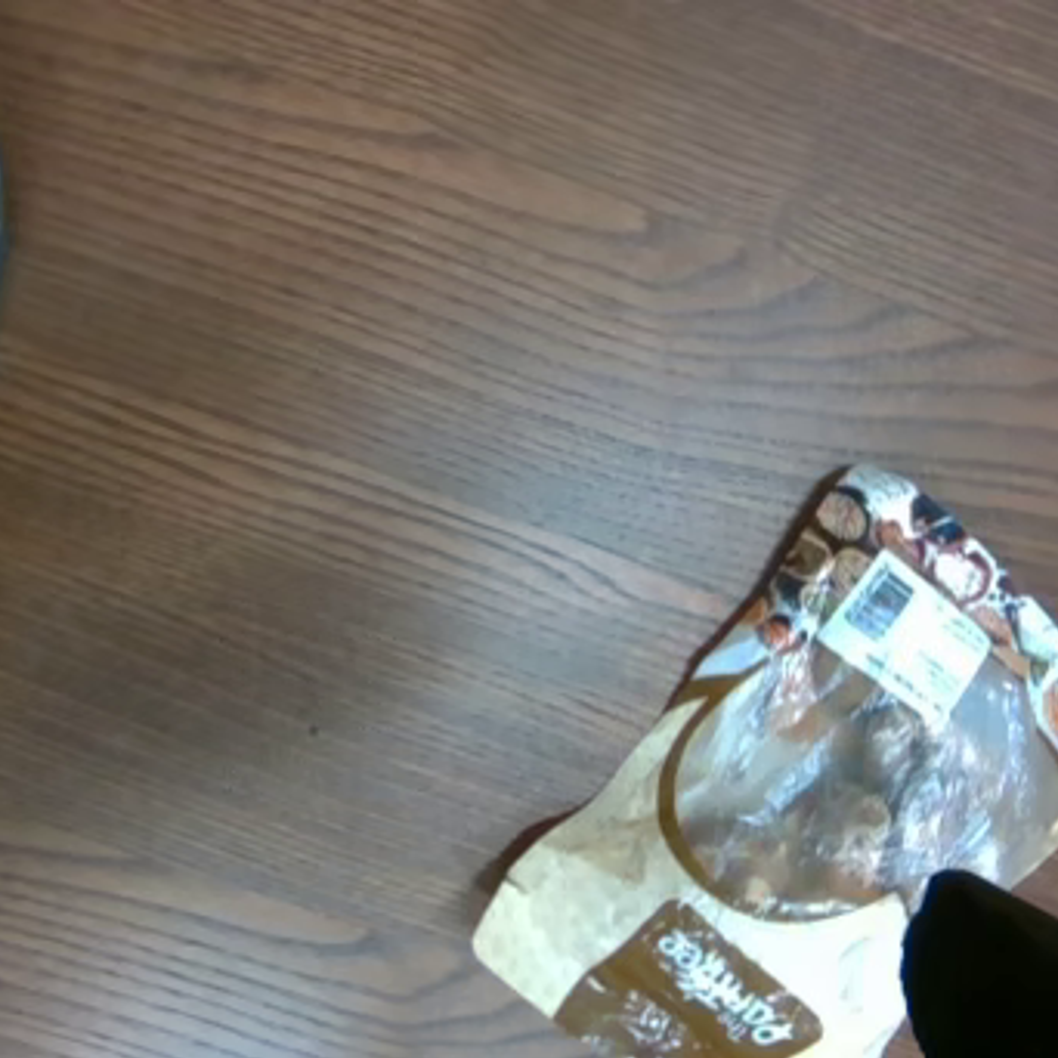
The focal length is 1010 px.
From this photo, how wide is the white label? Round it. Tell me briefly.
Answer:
5 centimeters or so.
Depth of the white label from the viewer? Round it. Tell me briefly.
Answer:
Depth: 35 centimeters.
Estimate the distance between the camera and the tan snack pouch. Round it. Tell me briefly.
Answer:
Close to 34 centimeters.
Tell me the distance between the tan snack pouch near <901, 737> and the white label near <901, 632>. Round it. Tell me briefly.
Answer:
Straight line: 4 centimeters.
